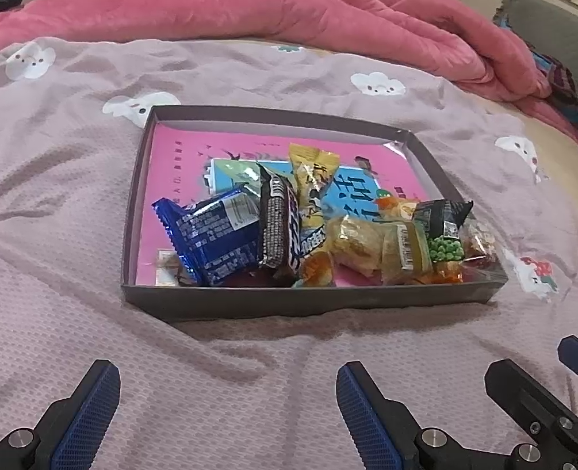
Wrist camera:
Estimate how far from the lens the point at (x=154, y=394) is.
16.8 centimetres
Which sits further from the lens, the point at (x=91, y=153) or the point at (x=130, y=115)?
The point at (x=130, y=115)
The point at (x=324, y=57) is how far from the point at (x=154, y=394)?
57.8 centimetres
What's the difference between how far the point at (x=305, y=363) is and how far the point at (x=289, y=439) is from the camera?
3.5 centimetres
